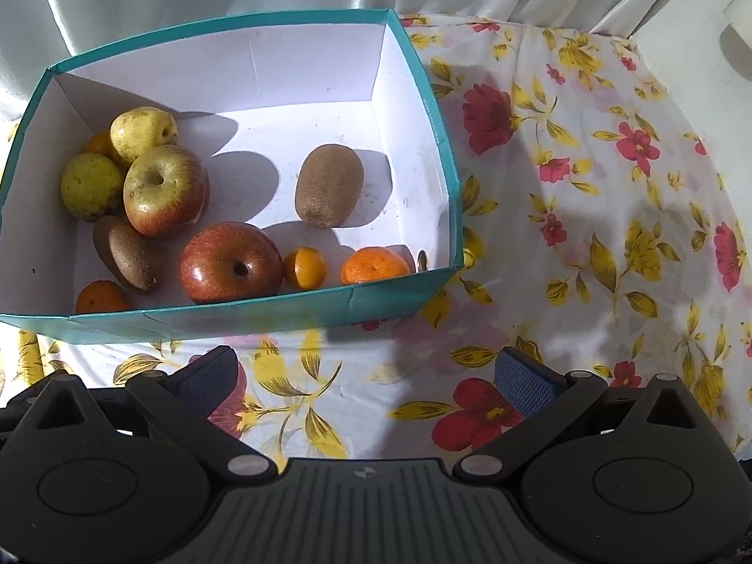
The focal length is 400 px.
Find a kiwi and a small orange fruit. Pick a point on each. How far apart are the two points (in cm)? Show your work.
Kiwi: at (331, 176), depth ~ 27.9 cm
Small orange fruit: at (305, 267), depth ~ 26.5 cm
Difference in the image plane ~ 6.7 cm
Depth difference = 27.9 - 26.5 = 1.4 cm
Total distance = sqrt(difference in the image plane**2 + depth difference**2) = sqrt(6.7**2 + 1.4**2) = 6.8 cm
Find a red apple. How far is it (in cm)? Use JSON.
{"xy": [231, 260], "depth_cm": 23.7}
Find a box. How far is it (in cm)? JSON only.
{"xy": [254, 90], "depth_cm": 31.4}
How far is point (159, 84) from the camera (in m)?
0.28
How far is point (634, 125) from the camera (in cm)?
38.7
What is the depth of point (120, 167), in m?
0.27
